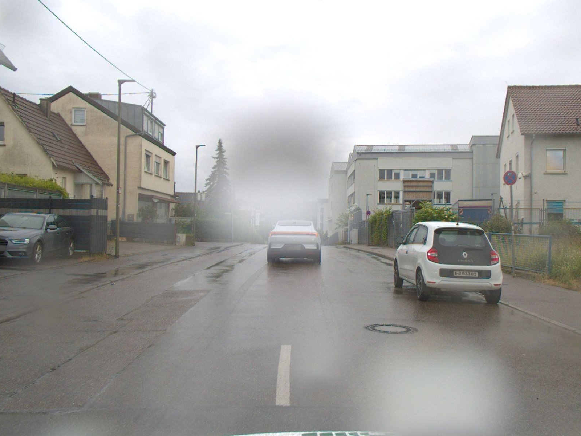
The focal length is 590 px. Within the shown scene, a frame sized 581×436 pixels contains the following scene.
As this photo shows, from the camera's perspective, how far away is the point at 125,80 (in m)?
21.5

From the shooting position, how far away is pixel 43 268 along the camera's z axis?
53.1 feet

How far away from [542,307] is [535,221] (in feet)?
91.1

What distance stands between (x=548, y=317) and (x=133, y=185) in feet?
106

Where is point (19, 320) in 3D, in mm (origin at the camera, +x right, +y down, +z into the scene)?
(-4109, 1476, 9114)

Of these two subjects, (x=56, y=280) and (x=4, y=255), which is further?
(x=4, y=255)

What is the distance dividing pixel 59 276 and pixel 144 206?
24132 millimetres

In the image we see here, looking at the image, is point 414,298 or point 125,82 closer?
point 414,298

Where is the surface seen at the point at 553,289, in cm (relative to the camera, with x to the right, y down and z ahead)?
(600, 156, 1311)

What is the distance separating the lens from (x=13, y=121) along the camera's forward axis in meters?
30.5

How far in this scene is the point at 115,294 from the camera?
12.1 meters

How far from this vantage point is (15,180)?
2721 centimetres

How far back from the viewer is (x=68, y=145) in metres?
35.0

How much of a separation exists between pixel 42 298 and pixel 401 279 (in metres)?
7.89

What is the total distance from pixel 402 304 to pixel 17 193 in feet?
66.0

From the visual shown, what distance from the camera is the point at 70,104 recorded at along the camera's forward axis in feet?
126

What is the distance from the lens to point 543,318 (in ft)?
31.7

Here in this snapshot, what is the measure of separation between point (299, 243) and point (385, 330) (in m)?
12.3

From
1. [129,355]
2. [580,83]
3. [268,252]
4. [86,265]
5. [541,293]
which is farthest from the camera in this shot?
[580,83]

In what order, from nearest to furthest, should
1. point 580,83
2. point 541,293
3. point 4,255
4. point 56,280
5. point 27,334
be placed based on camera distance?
point 27,334 → point 541,293 → point 56,280 → point 4,255 → point 580,83

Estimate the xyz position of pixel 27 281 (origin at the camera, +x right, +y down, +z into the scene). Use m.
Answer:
(-5.93, 1.36, 13.52)

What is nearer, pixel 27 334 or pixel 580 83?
pixel 27 334

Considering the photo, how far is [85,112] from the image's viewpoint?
127 ft
